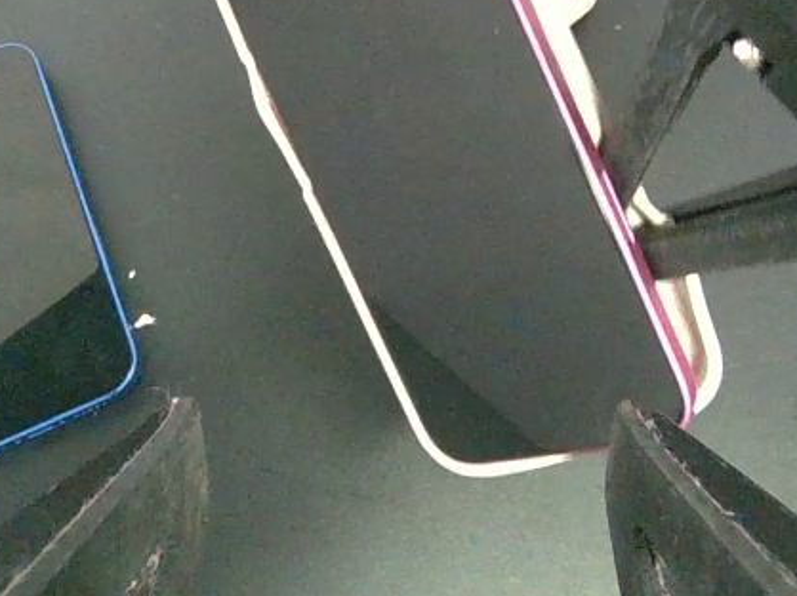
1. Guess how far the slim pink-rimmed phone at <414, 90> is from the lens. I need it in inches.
6.4 in
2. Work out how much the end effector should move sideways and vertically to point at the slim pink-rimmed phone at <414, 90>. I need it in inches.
0.0 in to the right, 0.8 in up
